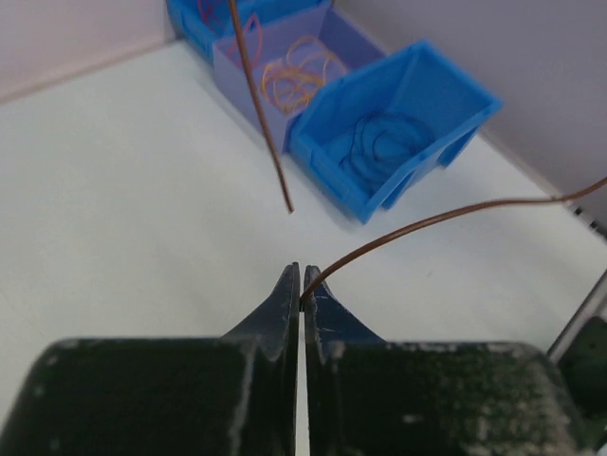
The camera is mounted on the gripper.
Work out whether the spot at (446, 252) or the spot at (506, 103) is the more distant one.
The spot at (506, 103), by depth.
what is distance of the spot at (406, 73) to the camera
That's 22.1 in.
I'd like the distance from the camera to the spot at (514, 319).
That's 17.6 in.
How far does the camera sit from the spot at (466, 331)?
About 17.0 in from the camera.
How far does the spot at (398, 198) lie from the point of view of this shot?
19.2 in.
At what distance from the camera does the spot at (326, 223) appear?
18.4 in, roughly.
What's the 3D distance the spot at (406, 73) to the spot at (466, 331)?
That's roughly 15.0 in.
